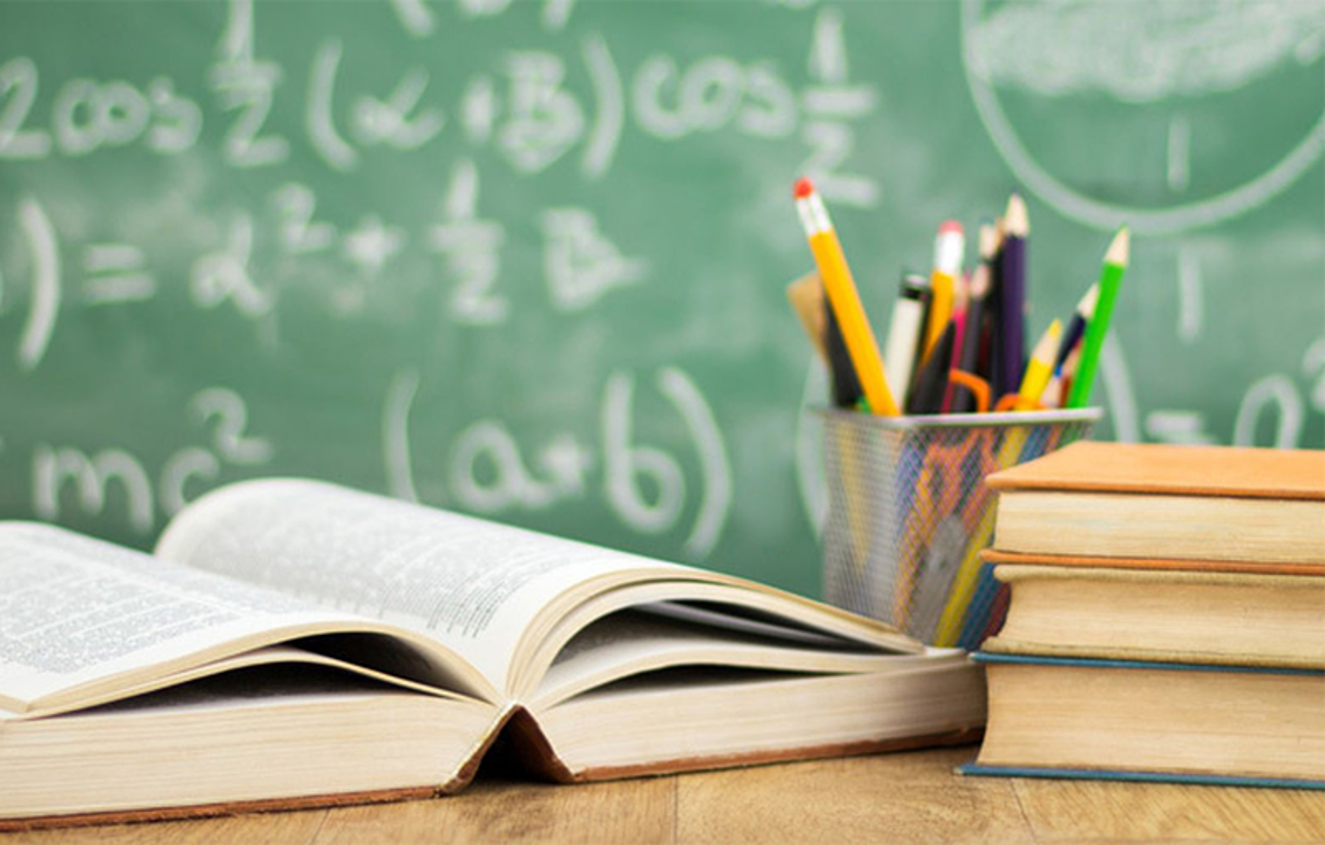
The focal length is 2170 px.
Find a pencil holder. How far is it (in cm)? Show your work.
Pixel: (926, 514)
Edge pixels: (863, 613), (989, 415)
Size in the image = √((989 − 863)² + (613 − 415)²) = 235 px
True size ≈ 7.7 cm
Depth = focal length × true size ÷ size in the image = 2170 × 7.7 ÷ 235 = 71.1 cm
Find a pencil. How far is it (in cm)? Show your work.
Pixel: (843, 299)
Edge pixels: (800, 179), (886, 415)
Size in the image = √((886 − 800)² + (415 − 179)²) = 251 px
True size ≈ 8.1 cm
Depth = focal length × true size ÷ size in the image = 2170 × 8.1 ÷ 251 = 70.0 cm
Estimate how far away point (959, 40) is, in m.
0.858
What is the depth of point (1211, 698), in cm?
60.6
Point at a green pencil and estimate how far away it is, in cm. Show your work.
Pixel: (1100, 318)
Edge pixels: (1075, 406), (1125, 226)
Size in the image = √((1125 − 1075)² + (406 − 226)²) = 187 px
True size ≈ 6.2 cm
Depth = focal length × true size ÷ size in the image = 2170 × 6.2 ÷ 187 = 71.9 cm
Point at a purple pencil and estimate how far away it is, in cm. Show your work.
Pixel: (1012, 297)
Edge pixels: (1009, 391), (1016, 194)
Size in the image = √((1016 − 1009)² + (391 − 194)²) = 197 px
True size ≈ 6.6 cm
Depth = focal length × true size ÷ size in the image = 2170 × 6.6 ÷ 197 = 72.7 cm
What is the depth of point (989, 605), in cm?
71.3
